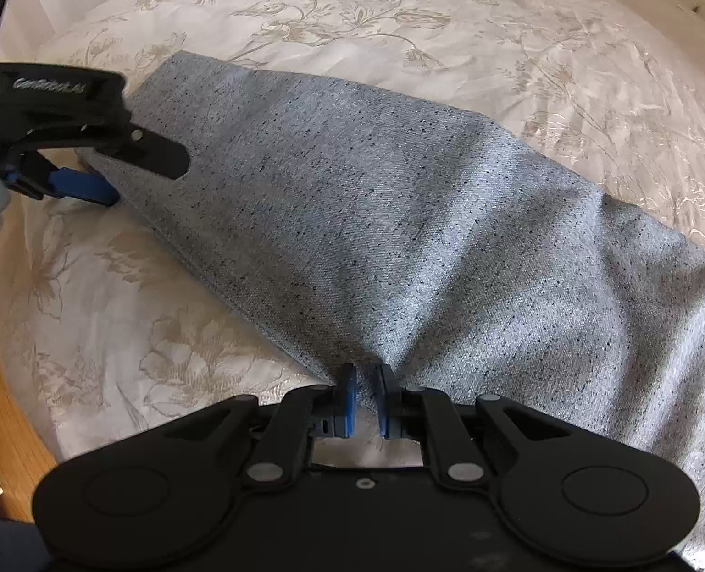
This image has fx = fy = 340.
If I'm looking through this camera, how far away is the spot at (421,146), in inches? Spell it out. Six inches.
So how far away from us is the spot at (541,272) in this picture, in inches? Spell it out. Five inches.
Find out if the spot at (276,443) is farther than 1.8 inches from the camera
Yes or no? Yes.
